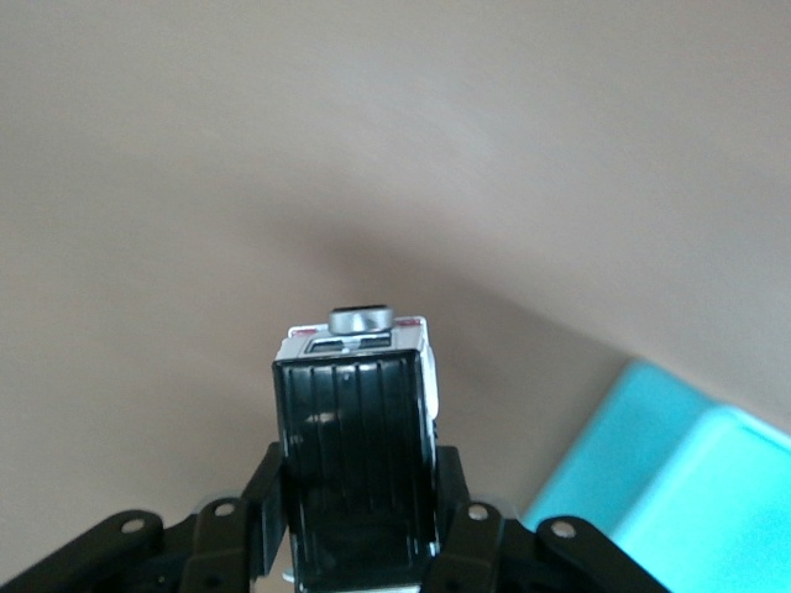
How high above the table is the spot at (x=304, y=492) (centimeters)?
It's 20.3 cm up.
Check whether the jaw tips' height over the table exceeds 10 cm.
yes
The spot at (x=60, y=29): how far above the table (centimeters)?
Its height is 0.0 cm.
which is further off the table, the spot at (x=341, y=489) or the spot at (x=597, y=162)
It's the spot at (x=341, y=489).
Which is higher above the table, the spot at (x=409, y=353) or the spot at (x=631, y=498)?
It's the spot at (x=409, y=353).
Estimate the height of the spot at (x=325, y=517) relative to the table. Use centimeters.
It's 20.4 cm up.
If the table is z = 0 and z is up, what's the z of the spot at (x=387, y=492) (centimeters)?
It's 20.3 cm up.
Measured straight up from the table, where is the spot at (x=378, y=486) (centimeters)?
It's 20.3 cm up.
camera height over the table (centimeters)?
The camera is at 32.6 cm.
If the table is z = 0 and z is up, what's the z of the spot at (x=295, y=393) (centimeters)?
Its height is 19.6 cm.
